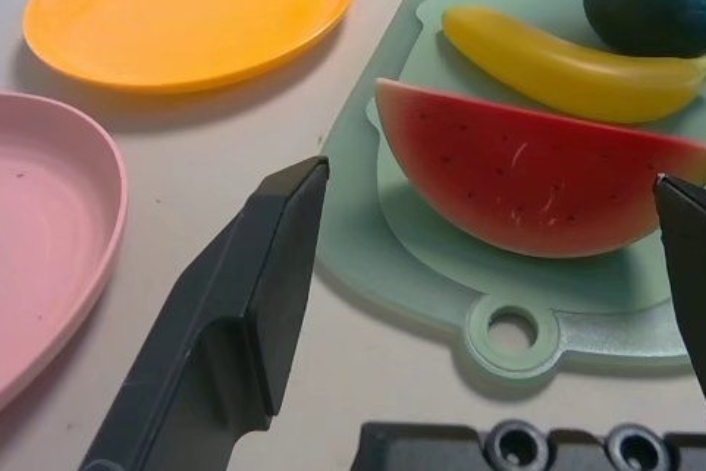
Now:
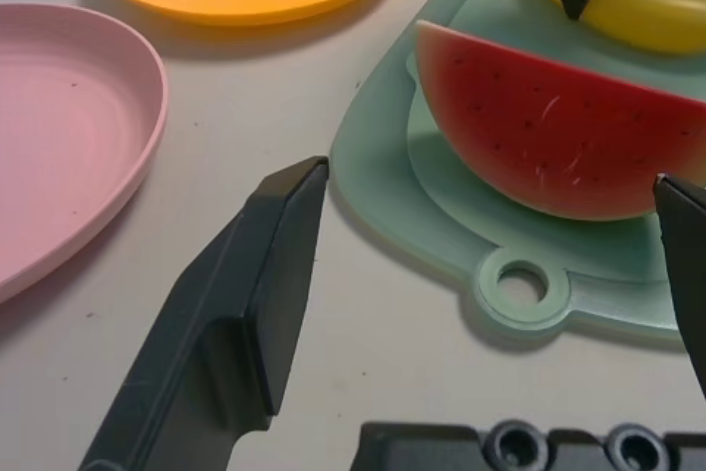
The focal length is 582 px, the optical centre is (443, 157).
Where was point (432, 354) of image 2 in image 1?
[433, 416]
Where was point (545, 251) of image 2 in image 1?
[530, 293]
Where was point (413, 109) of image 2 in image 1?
[380, 162]
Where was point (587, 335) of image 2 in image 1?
[581, 374]
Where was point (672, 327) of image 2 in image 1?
[664, 353]
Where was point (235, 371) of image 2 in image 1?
on the gripper
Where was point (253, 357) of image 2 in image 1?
on the gripper
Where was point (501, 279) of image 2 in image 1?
[490, 327]
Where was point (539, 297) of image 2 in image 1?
[530, 341]
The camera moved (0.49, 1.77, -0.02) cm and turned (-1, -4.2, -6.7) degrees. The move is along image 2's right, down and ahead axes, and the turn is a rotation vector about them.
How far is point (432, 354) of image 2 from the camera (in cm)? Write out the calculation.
In image 1: (433, 416)
Lens distortion: small
Without the rotation = (433, 416) rotated by (1, 4.2, 6.7) degrees = (446, 403)
Disparity in y = 403 - 354 = 49 px
Pixels from centre = 403 - 157 = 246 px
Depth = (focal length × move down - pixels from centre × move ahead) / disparity = (582 × 1.77 - 246 × (-0.02)) / 49 = (1030.14 - (-4.92)) / 49 = 1035.06 / 49 = 21.1 cm
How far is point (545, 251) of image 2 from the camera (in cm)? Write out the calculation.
In image 1: (530, 293)
Lens distortion: small
Without the rotation = (530, 293) rotated by (1, 4.2, 6.7) degrees = (558, 296)
Disparity in y = 296 - 251 = 45 px
Pixels from centre = 296 - 157 = 139 px
Depth = (focal length × move down - pixels from centre × move ahead) / disparity = (582 × 1.77 - 139 × (-0.02)) / 45 = (1030.14 - (-2.78)) / 45 = 1032.92 / 45 = 23.0 cm
